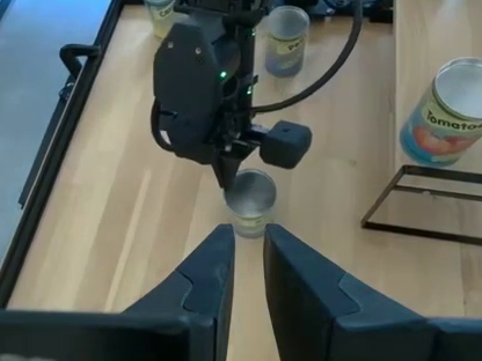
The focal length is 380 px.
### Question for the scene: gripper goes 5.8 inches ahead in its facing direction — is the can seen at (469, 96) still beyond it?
yep

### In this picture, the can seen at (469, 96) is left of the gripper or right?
right

